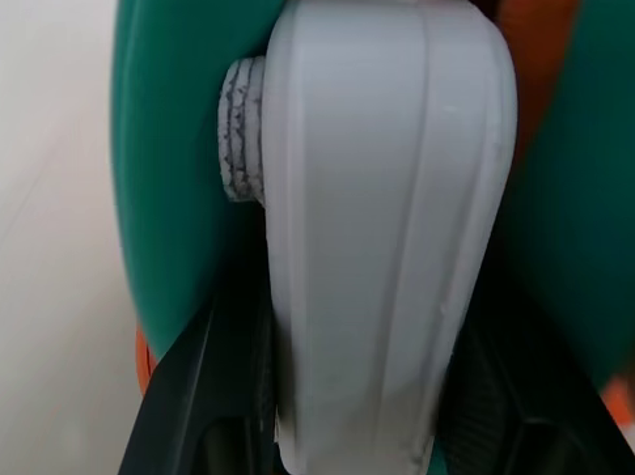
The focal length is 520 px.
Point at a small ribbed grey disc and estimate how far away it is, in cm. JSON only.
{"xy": [244, 132], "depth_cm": 6.1}
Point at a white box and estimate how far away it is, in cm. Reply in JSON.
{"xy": [385, 241], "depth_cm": 5.7}
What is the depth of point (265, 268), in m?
0.072
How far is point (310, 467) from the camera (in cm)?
7.7
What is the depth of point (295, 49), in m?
0.055
